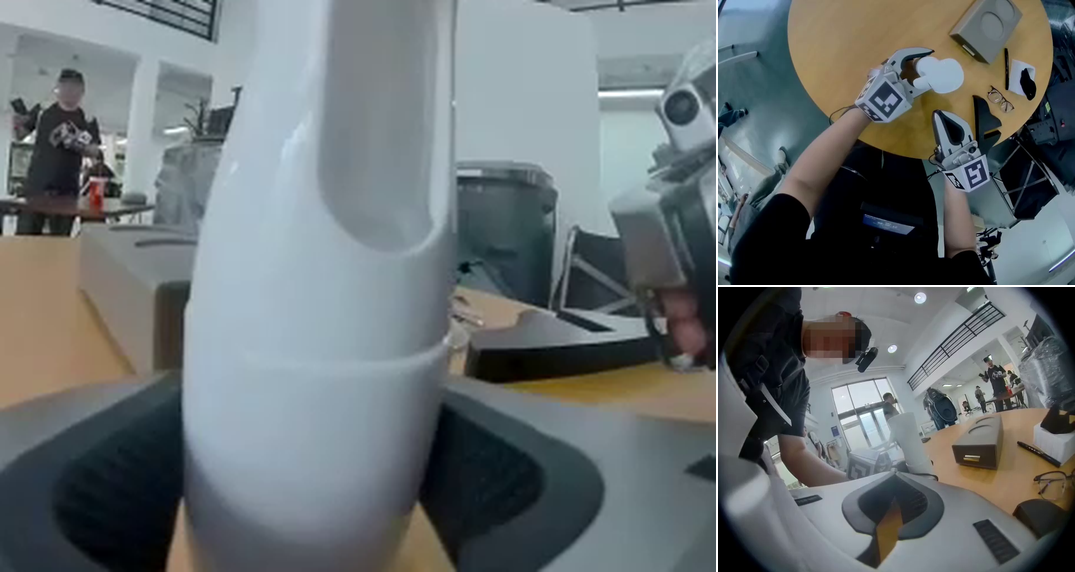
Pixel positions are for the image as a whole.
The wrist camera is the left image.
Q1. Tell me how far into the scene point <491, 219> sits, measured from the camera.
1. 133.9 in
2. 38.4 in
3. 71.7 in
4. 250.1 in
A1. 3. 71.7 in

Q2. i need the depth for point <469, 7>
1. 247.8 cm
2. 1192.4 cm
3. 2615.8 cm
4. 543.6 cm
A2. 1. 247.8 cm

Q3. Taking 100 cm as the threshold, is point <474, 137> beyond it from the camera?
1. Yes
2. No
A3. 1. Yes

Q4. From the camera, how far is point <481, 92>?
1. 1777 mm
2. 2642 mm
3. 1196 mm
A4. 2. 2642 mm

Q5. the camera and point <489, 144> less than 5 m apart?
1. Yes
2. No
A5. 1. Yes

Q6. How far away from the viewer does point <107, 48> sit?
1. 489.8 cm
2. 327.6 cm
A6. 2. 327.6 cm

